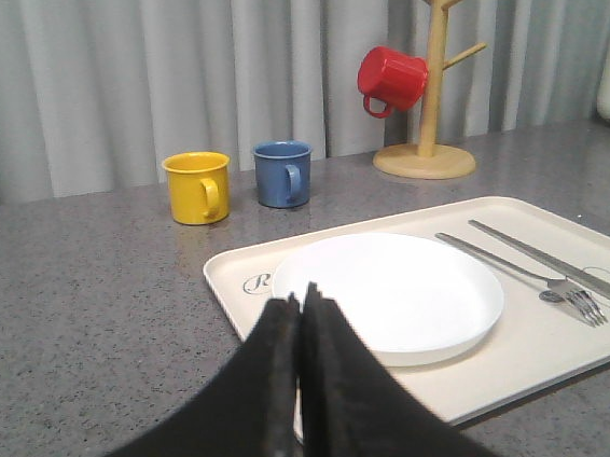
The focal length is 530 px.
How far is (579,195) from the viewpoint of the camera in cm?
67.2

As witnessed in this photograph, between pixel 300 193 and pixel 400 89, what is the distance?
209 mm

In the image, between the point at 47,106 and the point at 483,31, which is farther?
the point at 483,31

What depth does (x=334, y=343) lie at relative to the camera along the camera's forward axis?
97 mm

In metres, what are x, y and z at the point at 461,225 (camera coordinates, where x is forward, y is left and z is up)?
(0.593, -0.175, 0.003)

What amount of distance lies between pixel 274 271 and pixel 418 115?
0.51 metres

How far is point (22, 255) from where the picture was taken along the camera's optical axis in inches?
21.73

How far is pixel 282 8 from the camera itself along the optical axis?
76.7cm

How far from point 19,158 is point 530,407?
66.1 centimetres

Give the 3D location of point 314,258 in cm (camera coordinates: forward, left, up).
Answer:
(49.9, -0.9, -2.8)

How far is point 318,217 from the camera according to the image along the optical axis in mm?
633

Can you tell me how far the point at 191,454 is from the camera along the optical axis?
0.06m

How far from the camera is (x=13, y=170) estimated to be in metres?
0.70

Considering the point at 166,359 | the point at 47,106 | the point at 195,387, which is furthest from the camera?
the point at 47,106

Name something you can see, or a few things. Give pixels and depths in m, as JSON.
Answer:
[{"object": "plate", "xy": [390, 294], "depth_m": 0.455}]

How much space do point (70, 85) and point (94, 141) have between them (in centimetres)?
7.6

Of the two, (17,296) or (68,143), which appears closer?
(17,296)

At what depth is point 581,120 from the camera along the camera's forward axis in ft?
3.46
